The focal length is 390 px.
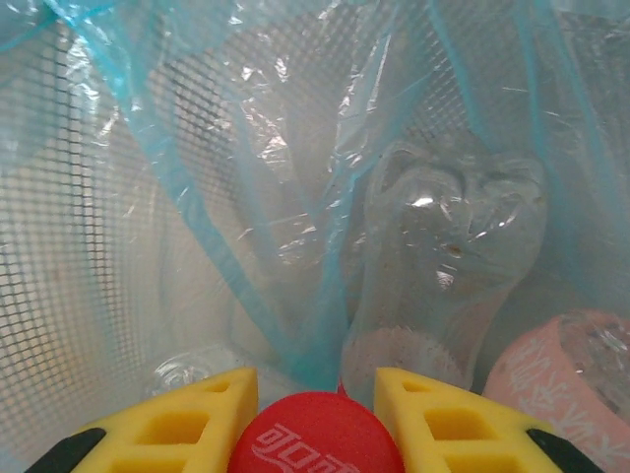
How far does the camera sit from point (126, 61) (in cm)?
10.7

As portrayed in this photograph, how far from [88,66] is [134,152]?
2.7 centimetres

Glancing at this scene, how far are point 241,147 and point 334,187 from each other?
41 millimetres

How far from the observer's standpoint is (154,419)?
6.7 centimetres

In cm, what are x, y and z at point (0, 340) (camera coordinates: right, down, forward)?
(-9.4, 3.0, 11.5)

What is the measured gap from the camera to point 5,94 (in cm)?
9.5

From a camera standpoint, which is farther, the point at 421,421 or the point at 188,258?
the point at 188,258

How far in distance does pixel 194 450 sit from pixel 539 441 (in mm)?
53

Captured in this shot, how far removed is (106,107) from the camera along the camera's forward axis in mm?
111

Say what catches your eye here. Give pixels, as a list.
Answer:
- clear bottle [448,266]
- pink-labelled bottle [561,369]

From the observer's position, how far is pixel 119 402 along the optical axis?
0.514 feet

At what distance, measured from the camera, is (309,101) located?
0.14 meters

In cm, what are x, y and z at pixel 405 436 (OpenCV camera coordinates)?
(1.4, 3.1, 6.2)

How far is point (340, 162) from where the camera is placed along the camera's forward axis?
0.15 metres

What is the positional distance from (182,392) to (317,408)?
2.8 centimetres

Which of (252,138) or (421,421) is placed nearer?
(421,421)

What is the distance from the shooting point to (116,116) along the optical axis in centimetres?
11.3

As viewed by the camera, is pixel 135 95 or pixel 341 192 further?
pixel 341 192
